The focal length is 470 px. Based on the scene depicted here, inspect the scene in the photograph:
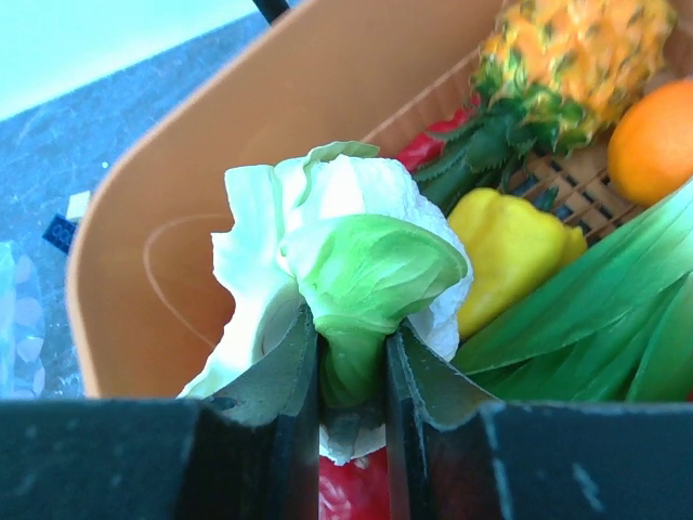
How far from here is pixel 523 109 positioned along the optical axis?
0.850ft

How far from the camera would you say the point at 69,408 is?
3.4 cm

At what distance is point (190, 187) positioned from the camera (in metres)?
0.292

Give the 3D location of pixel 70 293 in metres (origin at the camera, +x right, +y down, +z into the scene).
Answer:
(-0.143, 0.017, 0.245)

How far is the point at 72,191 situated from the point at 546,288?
0.565 metres

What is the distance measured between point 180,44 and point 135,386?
0.497 metres

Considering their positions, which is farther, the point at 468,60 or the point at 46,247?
the point at 46,247

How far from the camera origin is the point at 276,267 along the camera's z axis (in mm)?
139

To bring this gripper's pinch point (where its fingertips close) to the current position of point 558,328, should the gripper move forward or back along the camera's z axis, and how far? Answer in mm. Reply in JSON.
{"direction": "forward", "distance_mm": 46}

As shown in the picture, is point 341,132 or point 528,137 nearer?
point 528,137

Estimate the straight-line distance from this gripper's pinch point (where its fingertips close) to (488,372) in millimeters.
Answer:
94

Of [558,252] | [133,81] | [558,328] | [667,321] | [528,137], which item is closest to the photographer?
[667,321]

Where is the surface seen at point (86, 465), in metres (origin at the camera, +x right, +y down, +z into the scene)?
(-0.018, 0.014, 0.032)

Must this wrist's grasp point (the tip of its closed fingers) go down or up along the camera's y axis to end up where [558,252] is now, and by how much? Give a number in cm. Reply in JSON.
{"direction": "up", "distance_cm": 2.1}

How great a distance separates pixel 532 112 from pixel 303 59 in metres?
0.133

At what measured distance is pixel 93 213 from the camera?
0.264 metres

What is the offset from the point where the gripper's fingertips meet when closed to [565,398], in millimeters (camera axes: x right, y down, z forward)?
(87, 39, 39)

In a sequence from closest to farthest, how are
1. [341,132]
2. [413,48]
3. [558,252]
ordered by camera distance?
[558,252]
[413,48]
[341,132]

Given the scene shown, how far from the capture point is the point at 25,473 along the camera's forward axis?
3.1 centimetres

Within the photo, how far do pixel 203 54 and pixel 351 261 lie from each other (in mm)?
533

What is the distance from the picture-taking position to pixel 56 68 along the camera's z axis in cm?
65.3

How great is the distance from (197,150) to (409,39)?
14.9 centimetres

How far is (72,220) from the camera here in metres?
0.511

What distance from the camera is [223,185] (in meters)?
0.303

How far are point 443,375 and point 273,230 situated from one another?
0.077m

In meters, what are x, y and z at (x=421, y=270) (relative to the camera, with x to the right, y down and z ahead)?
(0.020, 0.003, 0.120)

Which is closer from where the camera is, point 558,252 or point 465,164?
point 558,252
